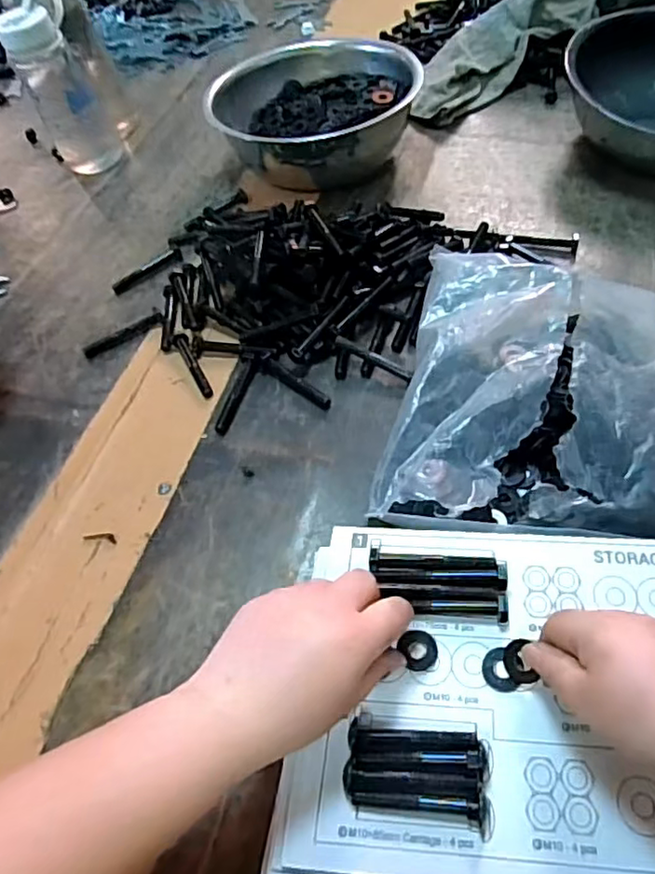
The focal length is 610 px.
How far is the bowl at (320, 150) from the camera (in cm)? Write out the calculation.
Edges: (204, 96), (417, 96)
True span ≈ 25.4 cm
Span in the image = 417 - 204 = 213 px
Depth = focal length · true span / span in the image = 610 · 25.4 / 213 = 72.7 cm
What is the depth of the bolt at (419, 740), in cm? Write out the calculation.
Edges: (347, 736), (481, 741)
True span ≈ 7.2 cm
Span in the image = √((481 - 347)² + (741 - 736)²) = 134 px
Depth = focal length · true span / span in the image = 610 · 7.2 / 134 = 32.8 cm
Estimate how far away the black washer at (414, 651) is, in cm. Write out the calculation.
Edges: (416, 629), (416, 672)
True span ≈ 2.5 cm
Span in the image = 672 - 629 = 43 px
Depth = focal length · true span / span in the image = 610 · 2.5 / 43 = 35.5 cm
